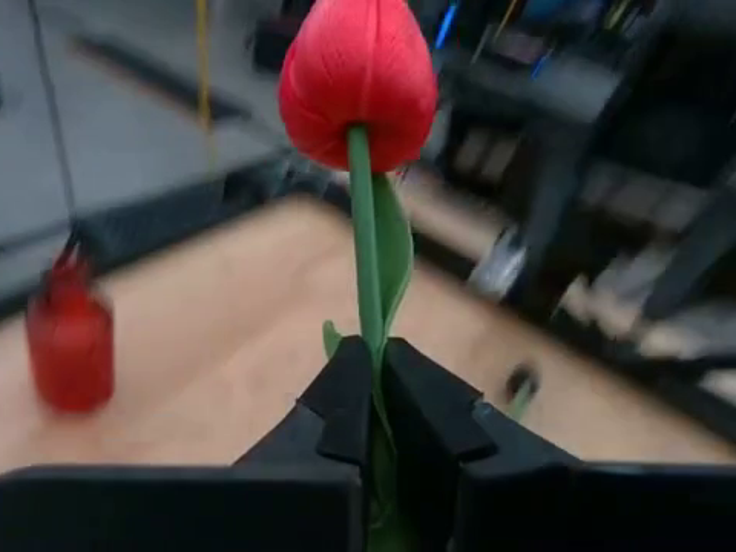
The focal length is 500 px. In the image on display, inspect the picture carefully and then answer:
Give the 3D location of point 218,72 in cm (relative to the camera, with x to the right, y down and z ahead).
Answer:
(-112.9, -152.9, 365.6)

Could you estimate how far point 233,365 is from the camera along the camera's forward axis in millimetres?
459

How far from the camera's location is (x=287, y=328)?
1.706 feet

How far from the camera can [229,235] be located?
617 mm

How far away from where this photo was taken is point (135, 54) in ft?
11.368

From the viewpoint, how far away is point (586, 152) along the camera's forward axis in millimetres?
225

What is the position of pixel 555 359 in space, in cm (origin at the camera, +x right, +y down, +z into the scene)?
(22.3, 10.1, 61.4)

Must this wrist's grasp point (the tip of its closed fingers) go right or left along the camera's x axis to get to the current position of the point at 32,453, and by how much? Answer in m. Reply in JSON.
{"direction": "left", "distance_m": 0.244}

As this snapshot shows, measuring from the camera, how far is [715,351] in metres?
0.570

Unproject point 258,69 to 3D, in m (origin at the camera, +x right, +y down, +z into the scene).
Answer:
(-0.884, -1.651, 3.922)

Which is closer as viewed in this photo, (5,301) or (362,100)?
(362,100)

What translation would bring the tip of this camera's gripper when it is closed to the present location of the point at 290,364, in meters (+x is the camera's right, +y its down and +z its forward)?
(-0.078, 0.066, 0.373)

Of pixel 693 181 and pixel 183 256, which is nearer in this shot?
pixel 693 181

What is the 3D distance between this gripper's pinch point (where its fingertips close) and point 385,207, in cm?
3.8

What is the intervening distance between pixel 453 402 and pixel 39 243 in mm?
2041

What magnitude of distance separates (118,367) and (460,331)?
0.377 meters

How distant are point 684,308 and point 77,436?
0.391 meters

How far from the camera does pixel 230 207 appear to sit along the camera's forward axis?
64.2 cm

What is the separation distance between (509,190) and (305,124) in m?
0.149

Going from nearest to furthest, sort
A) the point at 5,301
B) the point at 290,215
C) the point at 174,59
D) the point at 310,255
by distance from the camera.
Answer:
the point at 5,301 → the point at 310,255 → the point at 290,215 → the point at 174,59

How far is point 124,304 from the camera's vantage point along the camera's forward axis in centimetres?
47.5

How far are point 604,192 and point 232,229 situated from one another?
490 mm

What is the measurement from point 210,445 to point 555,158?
0.325 m

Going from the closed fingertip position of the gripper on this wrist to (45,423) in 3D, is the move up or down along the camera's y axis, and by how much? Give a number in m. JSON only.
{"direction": "down", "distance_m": 0.093}

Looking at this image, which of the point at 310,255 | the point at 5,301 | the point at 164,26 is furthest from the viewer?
the point at 164,26

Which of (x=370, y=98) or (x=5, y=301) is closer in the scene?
(x=370, y=98)

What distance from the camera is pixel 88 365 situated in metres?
0.339
